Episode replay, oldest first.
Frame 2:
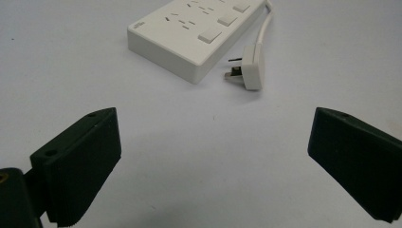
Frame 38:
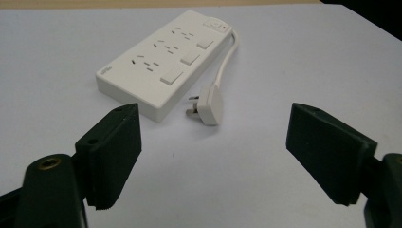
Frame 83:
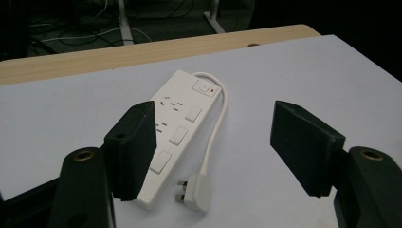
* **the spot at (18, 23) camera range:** 145.0 centimetres
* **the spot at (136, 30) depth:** 170.0 centimetres
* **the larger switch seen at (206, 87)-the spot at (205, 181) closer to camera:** the spot at (205, 181)
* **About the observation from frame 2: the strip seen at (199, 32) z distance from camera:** 21.4 centimetres
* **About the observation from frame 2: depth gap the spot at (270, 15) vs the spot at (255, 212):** 13.9 centimetres
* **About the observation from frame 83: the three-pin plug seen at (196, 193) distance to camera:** 22.3 centimetres
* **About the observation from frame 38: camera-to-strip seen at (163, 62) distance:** 25.2 centimetres
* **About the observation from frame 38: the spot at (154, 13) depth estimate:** 37.3 centimetres
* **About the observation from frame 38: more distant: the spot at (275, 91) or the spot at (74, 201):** the spot at (275, 91)
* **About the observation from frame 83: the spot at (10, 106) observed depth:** 30.4 centimetres
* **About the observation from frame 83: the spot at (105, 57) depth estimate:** 42.8 centimetres
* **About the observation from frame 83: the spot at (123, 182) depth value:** 7.4 centimetres
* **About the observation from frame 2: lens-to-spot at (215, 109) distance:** 18.6 centimetres
